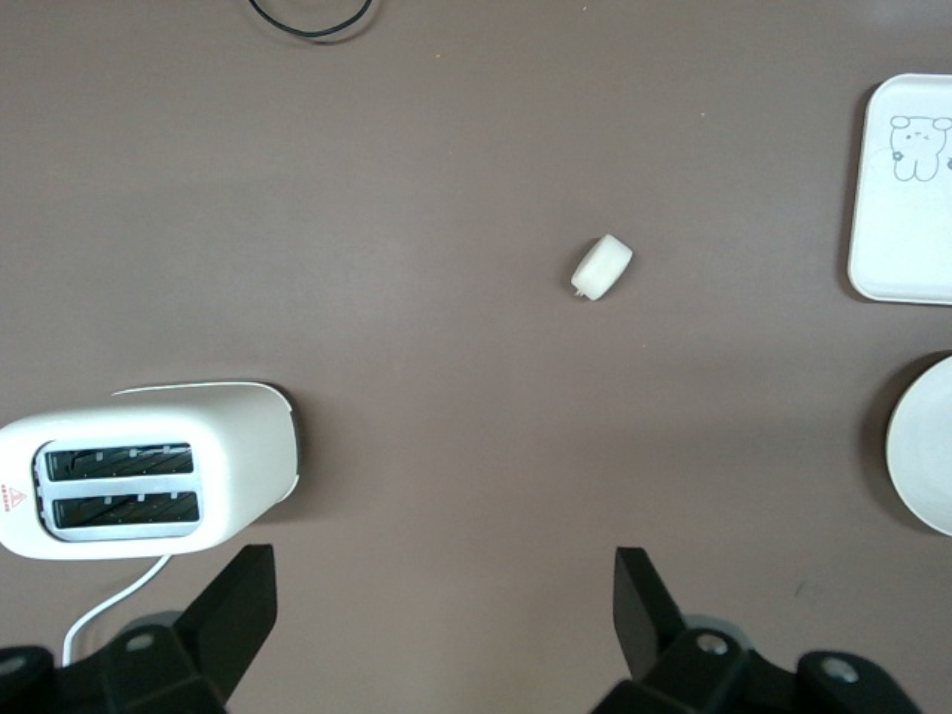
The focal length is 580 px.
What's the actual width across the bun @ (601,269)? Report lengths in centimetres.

4.0 centimetres.

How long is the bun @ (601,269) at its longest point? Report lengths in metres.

0.065 metres.

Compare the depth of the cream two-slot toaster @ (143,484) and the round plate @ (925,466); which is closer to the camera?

The cream two-slot toaster.

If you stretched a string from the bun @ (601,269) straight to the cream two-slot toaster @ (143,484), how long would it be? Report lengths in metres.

0.463 metres.

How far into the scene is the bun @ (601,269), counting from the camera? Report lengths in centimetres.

56.5 centimetres.

